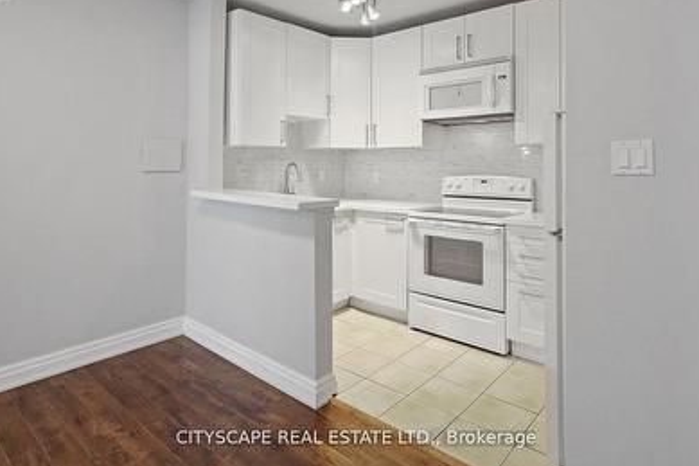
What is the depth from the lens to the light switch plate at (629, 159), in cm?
135.2
